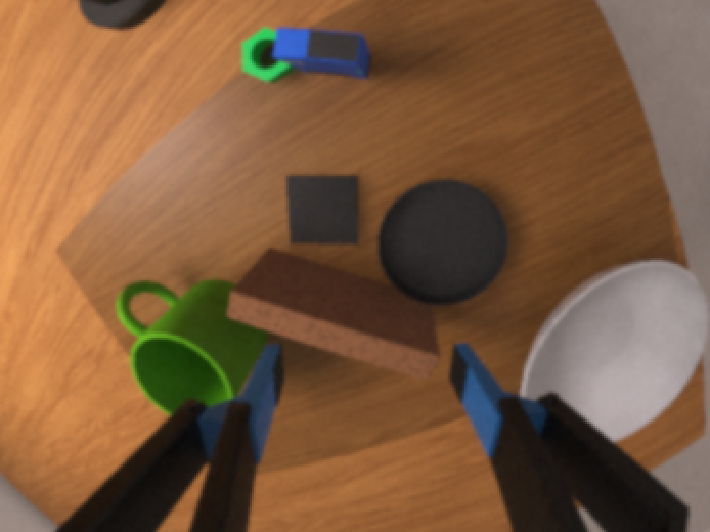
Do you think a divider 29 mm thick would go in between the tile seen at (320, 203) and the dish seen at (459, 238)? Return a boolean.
False

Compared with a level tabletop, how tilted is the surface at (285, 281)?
90°.

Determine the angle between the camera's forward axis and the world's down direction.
23°.

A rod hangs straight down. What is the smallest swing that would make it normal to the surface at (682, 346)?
60°.

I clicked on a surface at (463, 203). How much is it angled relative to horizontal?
0°.

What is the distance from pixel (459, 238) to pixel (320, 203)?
99 mm.

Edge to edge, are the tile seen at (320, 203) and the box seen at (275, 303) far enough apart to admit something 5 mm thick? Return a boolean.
True

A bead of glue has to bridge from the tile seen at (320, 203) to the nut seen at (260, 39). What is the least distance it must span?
65 mm.

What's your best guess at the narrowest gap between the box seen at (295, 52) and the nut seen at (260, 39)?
5 mm.

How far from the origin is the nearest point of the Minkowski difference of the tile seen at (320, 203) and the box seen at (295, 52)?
64 mm.

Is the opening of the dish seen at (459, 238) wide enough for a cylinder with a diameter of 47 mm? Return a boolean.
True

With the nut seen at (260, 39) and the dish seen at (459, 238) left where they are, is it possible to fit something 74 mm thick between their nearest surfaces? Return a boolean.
True

